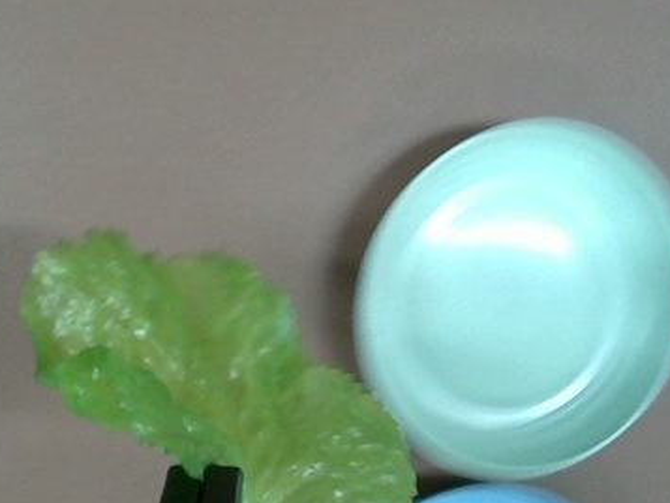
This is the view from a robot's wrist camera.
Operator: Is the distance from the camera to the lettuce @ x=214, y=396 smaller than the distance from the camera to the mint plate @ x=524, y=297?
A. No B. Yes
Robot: B
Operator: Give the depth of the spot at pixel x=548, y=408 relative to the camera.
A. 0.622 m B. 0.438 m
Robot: B
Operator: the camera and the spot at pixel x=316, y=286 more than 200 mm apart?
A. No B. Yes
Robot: B
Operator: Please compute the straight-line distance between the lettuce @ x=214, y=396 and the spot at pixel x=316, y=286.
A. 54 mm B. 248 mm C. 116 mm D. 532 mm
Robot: B
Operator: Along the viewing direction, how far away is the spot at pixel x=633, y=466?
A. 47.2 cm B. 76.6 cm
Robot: A
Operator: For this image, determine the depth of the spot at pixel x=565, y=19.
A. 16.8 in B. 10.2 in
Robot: A
